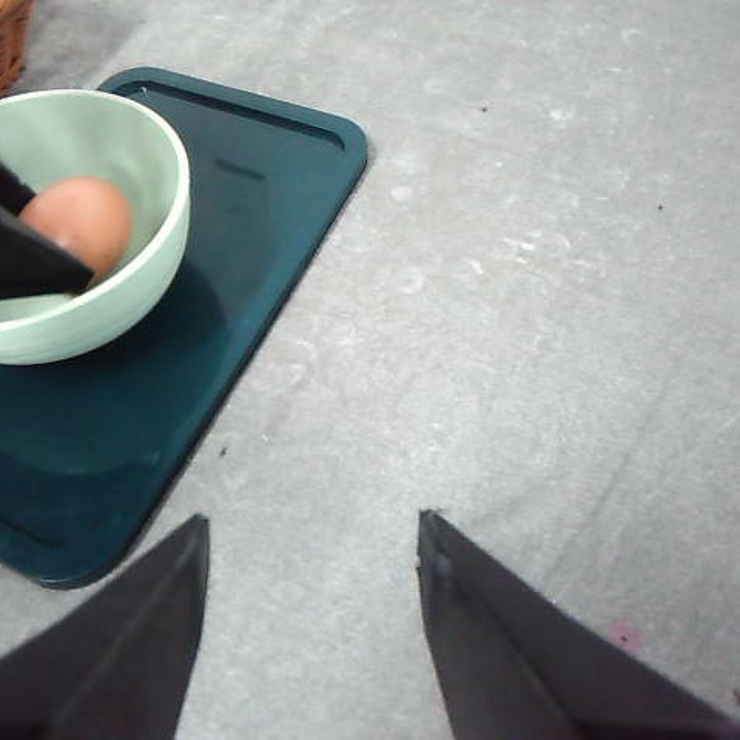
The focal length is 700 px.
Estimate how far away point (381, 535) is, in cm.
26.0
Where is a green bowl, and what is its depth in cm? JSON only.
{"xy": [53, 134], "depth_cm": 31.6}
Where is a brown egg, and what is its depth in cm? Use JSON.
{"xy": [84, 215], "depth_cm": 28.7}
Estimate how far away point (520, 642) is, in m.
0.081
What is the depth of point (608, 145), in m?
0.363
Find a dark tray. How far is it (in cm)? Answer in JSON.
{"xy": [42, 463], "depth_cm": 27.8}
